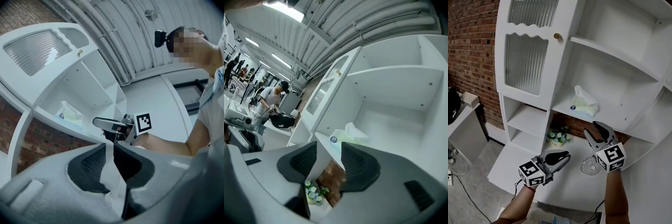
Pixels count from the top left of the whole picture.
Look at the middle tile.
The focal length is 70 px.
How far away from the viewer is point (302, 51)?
1627mm

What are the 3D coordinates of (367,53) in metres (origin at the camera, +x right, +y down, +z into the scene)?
(0.248, -0.430, 0.372)

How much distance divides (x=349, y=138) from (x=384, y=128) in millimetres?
244

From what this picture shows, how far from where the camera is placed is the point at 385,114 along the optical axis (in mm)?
336

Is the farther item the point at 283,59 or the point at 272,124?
the point at 283,59

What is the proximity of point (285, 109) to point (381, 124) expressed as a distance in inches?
103.18

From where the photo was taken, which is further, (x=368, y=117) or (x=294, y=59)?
(x=294, y=59)

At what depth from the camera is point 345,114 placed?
1.240 ft

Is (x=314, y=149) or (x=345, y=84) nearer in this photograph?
(x=314, y=149)

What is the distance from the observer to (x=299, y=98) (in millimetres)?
2263

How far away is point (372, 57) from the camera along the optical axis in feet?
1.259

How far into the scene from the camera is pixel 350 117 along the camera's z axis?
16.33 inches

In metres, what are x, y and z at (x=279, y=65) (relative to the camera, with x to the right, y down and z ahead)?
(-3.394, -2.869, 2.624)

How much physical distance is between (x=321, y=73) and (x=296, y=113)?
1.562 m

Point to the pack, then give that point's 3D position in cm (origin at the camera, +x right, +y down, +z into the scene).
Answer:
[344,136], at (3.1, 8.2, 21.3)

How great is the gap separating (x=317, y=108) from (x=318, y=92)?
19.4 cm

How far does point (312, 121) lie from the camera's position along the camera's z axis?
29.0 centimetres

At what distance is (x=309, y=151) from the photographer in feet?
0.241
